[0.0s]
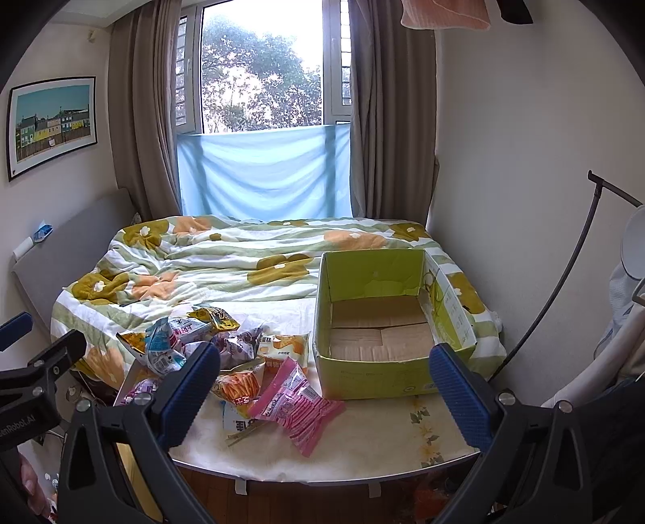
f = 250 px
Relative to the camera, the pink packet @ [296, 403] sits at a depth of 340 mm.
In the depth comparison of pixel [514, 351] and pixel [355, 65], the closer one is pixel [514, 351].
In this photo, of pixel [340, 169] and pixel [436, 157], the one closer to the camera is pixel [436, 157].
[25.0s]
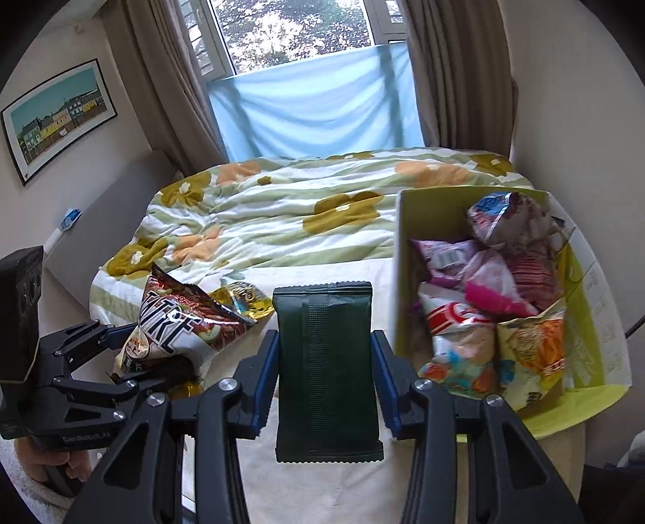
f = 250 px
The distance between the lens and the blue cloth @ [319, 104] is 1212 mm.
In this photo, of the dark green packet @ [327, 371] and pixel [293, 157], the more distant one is pixel [293, 157].
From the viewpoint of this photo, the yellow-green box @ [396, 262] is 235 mm away.
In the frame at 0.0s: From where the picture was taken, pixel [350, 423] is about 358 mm away.
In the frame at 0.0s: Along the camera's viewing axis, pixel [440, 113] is 1147 mm out.
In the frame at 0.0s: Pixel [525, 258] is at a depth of 693 mm.
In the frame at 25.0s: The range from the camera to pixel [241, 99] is 1196 mm.
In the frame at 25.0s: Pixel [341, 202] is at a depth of 868 mm.
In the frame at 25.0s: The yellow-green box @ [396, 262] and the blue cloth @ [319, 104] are 1401 mm apart.
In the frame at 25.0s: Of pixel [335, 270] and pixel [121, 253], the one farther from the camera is pixel [121, 253].
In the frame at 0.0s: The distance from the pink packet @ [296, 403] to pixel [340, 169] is 1572 mm.
